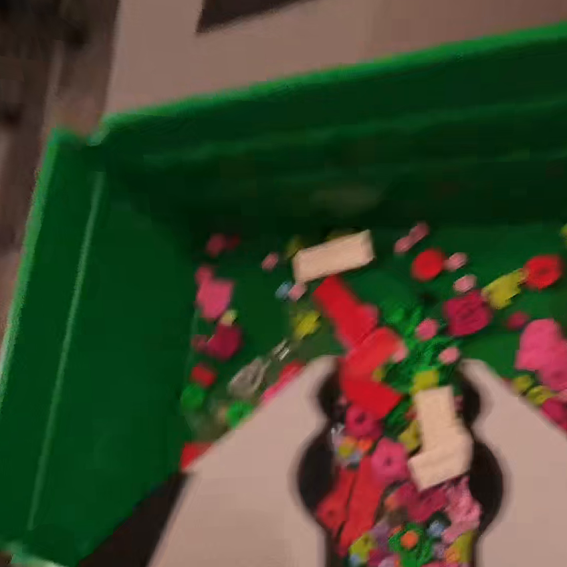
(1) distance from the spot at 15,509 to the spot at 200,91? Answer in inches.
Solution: About 11.8 in apart.
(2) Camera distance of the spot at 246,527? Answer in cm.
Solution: Around 7.9 cm.
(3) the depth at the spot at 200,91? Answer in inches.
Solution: 17.4 in from the camera.
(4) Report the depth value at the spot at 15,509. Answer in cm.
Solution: The depth is 28.1 cm.
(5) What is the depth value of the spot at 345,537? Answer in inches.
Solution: That's 9.9 in.
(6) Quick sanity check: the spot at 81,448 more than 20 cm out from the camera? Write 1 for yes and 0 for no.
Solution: 1
